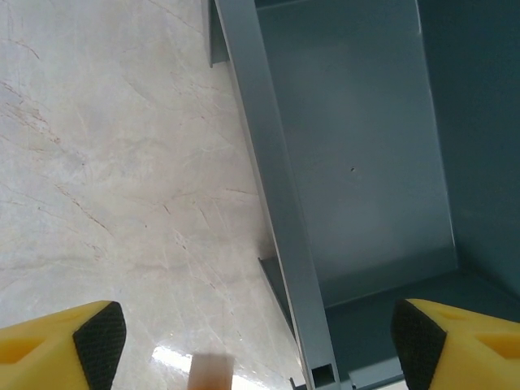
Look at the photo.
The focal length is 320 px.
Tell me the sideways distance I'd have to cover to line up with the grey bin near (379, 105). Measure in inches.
3 right

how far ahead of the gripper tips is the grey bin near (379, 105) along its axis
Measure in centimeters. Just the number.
15

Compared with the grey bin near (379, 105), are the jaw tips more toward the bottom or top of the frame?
bottom

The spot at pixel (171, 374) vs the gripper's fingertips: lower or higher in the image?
lower

